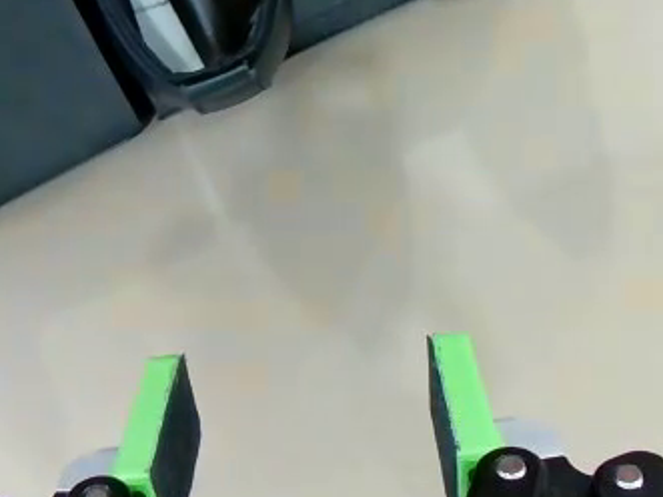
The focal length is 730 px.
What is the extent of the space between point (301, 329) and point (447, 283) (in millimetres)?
84

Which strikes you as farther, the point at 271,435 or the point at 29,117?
the point at 271,435

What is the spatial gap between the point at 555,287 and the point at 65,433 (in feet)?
0.984

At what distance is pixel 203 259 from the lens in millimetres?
394

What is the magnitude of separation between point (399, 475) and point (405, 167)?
180 millimetres

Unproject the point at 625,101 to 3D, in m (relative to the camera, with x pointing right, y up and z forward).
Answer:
(0.165, 0.079, 0.377)

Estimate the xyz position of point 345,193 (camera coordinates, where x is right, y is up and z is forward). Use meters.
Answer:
(0.008, 0.029, 0.387)

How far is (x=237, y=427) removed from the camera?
0.410 metres

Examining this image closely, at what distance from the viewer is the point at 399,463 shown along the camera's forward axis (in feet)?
1.356

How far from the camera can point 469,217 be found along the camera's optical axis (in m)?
0.389

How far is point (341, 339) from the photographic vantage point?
40.1 centimetres

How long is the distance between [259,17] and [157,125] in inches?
6.62

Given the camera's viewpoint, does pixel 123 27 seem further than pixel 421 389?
No

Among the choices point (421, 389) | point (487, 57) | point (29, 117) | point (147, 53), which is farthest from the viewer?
point (421, 389)

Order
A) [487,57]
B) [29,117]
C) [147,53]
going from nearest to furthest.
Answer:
[147,53], [29,117], [487,57]

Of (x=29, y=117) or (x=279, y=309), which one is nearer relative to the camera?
(x=29, y=117)

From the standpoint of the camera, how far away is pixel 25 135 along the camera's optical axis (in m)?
0.319

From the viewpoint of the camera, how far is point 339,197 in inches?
15.26

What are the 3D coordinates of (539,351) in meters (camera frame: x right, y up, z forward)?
(0.118, -0.060, 0.401)

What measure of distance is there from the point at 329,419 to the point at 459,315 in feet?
0.309

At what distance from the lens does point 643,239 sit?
390mm

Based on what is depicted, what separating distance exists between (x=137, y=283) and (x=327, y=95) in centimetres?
14.8

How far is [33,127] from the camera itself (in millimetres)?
317
